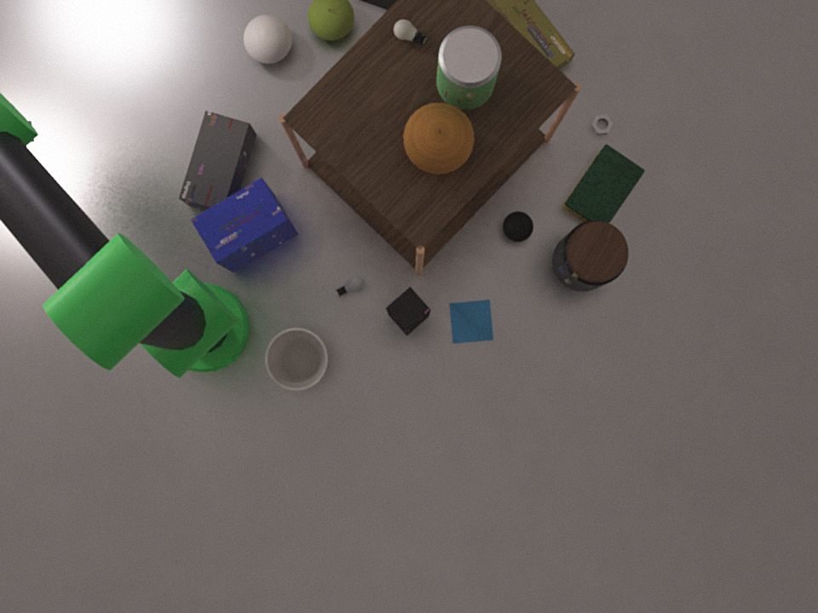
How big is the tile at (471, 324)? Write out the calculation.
True size ≈ 5.6 cm
Opposite edges: (469, 302), (473, 342)
Apparent size = √((473 − 469)² + (342 − 302)²) = 40 px
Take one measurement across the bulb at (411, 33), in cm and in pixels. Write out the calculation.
True size ≈ 4.0 cm
Opposite edges: (394, 25), (426, 41)
Apparent size = √((426 − 394)² + (41 − 25)²) = 36 px
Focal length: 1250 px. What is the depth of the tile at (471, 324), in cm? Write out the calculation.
Depth = focal length × true size / apparent size = 1250 × 5.6 / 40 = 175.0 cm
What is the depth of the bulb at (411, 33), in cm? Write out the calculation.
Depth = focal length × true size / apparent size = 1250 × 4.0 / 36 = 138.9 cm
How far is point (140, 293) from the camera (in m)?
1.20
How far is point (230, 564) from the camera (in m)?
1.73
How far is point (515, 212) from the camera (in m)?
1.72
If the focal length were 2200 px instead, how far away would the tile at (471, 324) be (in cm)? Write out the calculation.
Depth = focal length × true size / apparent size = 2200 × 5.6 / 40 = 308.0 cm
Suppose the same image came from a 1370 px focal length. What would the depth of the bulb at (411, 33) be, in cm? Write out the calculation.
Depth = focal length × true size / apparent size = 1370 × 4.0 / 36 = 152.2 cm
